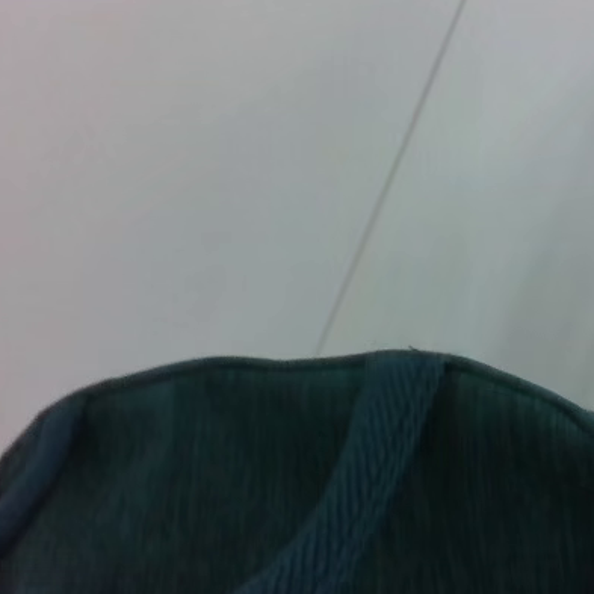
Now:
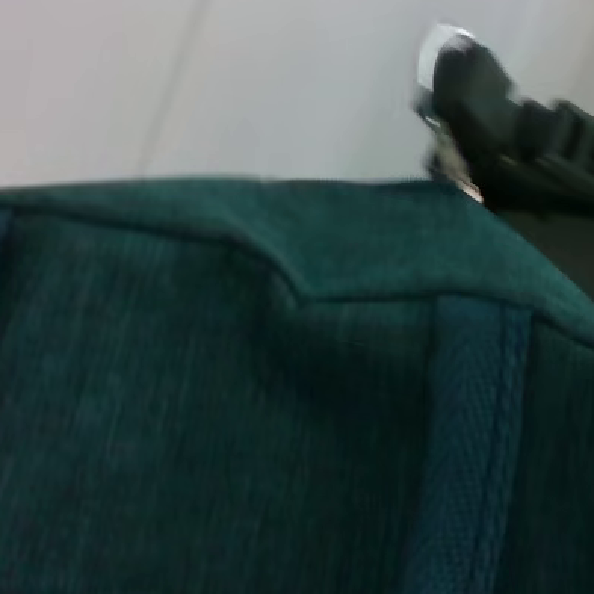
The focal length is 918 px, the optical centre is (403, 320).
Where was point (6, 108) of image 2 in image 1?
[199, 324]
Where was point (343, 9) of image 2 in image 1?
[490, 220]
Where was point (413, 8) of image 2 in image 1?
[553, 214]
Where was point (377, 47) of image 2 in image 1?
[519, 250]
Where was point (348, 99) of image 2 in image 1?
[491, 298]
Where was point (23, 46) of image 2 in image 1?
[218, 271]
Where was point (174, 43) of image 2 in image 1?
[342, 259]
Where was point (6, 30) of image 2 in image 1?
[206, 259]
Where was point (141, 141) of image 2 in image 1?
[307, 346]
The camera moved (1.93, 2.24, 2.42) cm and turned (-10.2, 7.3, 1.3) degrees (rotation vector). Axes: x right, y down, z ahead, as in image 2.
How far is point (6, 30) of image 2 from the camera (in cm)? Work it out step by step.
Same point in image 1: (206, 259)
Lens distortion: too large to triangulate
Estimated depth: about 45.2 cm
